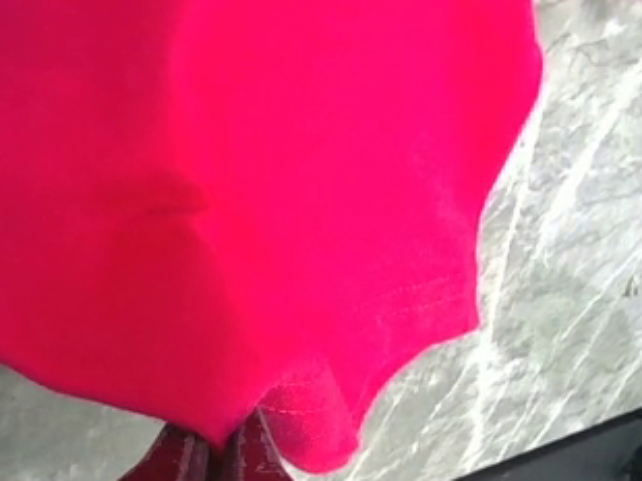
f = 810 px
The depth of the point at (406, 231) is 0.22 meters.
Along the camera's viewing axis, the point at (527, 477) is 0.35 meters out.
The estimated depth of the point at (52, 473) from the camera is 0.19 meters.
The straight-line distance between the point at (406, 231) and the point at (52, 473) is 0.11 meters.
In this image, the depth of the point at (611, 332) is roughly 0.35 meters.
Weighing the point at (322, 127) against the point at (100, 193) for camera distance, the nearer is the point at (100, 193).
